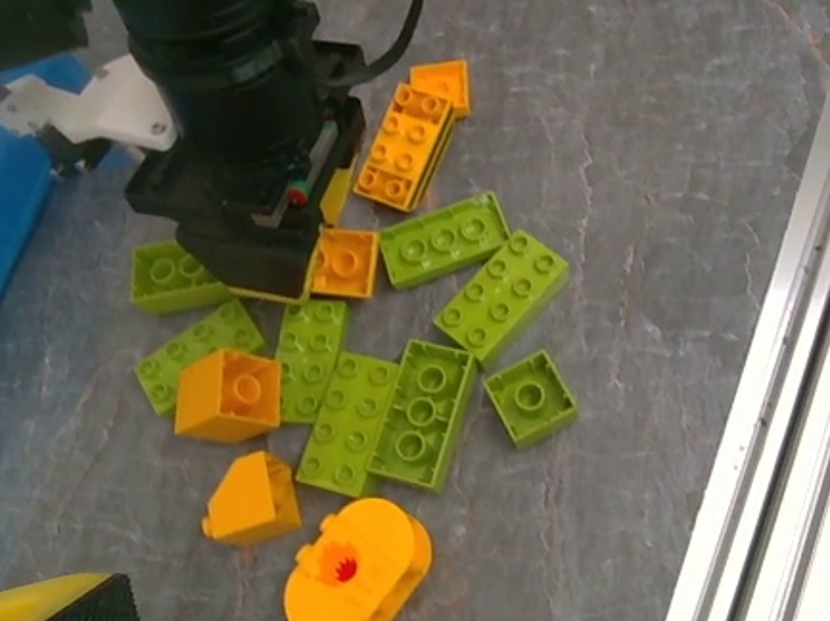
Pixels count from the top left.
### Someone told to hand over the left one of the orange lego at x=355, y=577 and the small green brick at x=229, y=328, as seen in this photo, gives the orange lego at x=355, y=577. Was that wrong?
yes

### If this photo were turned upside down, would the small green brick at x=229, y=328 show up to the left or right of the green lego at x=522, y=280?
right

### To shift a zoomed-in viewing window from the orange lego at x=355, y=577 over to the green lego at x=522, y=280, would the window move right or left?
right

